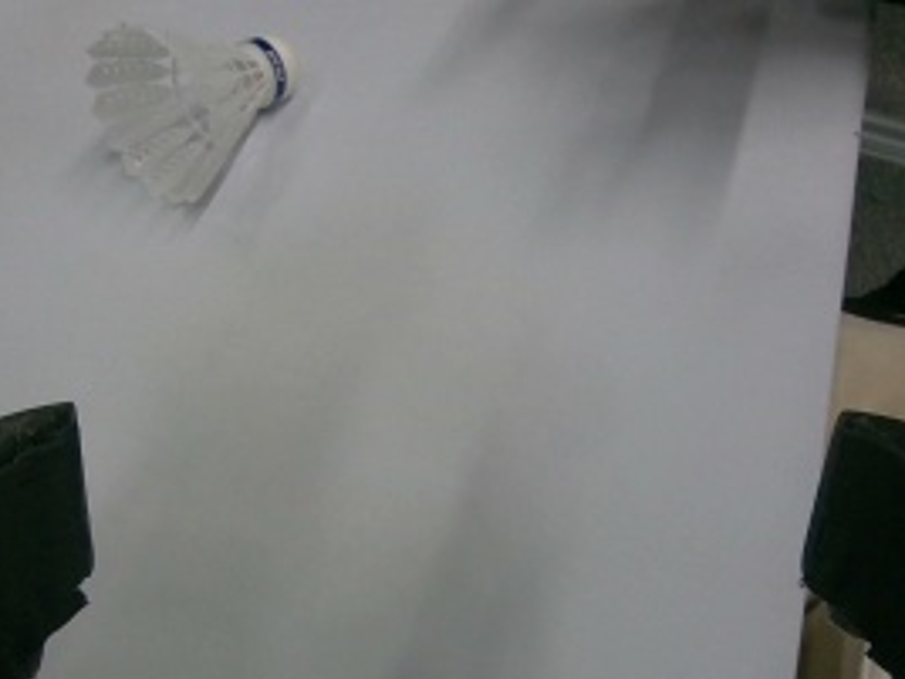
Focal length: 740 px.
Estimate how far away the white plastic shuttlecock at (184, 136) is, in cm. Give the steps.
Actual size ≈ 5.7 cm
Edges: (179, 204), (193, 46)
Apparent size = sqrt((193 - 179)^2 + (204 - 46)^2) = 159 px
Depth = focal length * actual size / apparent size = 740 * 5.7 / 159 = 26.5 cm
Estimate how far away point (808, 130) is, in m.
0.30
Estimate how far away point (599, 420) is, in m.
0.24
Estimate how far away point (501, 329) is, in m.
0.26
